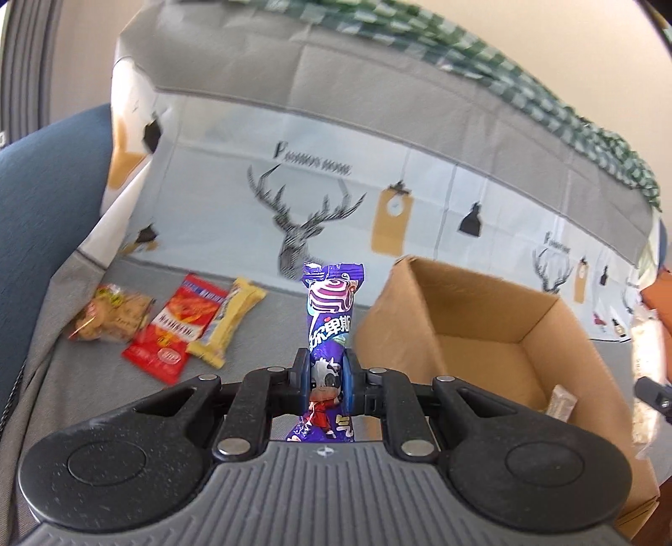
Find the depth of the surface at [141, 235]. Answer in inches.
16.2in

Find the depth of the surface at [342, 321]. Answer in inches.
6.3in

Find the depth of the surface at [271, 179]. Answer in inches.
19.0in

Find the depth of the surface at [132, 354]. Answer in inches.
10.4in

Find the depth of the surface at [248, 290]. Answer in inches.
14.4in

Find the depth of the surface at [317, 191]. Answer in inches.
19.7in

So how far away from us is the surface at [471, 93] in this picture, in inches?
18.5in

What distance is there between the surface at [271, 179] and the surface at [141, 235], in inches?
8.9in

